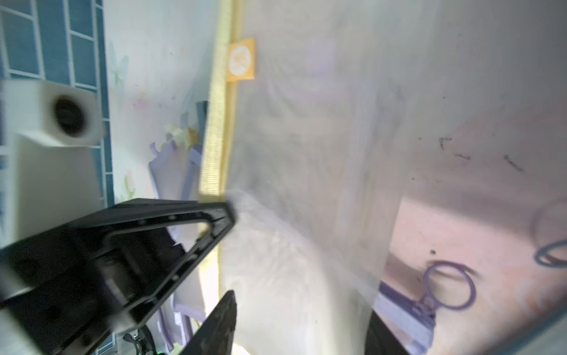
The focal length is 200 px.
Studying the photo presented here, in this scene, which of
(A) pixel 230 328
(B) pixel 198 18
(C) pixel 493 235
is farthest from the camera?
(B) pixel 198 18

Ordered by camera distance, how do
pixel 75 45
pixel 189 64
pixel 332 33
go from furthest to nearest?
pixel 75 45, pixel 189 64, pixel 332 33

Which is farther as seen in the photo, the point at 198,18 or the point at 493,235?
the point at 198,18

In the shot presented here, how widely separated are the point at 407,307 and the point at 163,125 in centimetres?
35.9

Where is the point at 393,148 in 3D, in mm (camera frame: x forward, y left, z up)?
(134, -73, 21)

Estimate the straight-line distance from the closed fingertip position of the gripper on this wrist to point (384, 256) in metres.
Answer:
0.086

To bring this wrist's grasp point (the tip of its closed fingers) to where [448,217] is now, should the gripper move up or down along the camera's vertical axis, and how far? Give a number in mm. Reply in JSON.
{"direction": "up", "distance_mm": 31}

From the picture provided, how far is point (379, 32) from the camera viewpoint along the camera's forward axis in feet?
0.426

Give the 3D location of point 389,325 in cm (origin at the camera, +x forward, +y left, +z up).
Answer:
(13.8, -7.2, -9.3)

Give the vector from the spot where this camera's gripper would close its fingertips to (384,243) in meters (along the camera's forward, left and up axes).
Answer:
(0.048, -0.070, 0.010)

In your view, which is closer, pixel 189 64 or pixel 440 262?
pixel 440 262

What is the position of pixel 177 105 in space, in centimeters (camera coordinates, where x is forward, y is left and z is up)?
(27.9, 15.1, 10.0)

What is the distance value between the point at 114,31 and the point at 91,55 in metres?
0.104

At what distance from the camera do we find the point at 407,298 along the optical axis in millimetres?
133

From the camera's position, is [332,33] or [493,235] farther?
[332,33]

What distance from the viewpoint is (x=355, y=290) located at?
14.8cm

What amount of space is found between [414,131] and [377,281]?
10.0 cm

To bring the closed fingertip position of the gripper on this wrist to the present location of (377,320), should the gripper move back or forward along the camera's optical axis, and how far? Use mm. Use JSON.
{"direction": "back", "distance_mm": 24}

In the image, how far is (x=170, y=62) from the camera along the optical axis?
27.8cm

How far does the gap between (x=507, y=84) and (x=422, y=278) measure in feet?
0.370

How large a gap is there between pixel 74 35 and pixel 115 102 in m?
0.141

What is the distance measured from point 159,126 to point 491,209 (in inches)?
15.33

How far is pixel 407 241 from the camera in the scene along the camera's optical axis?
135 millimetres

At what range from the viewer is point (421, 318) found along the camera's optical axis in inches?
4.97

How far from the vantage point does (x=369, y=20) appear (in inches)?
5.16

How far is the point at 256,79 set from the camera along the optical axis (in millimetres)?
153

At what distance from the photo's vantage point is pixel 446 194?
120 millimetres
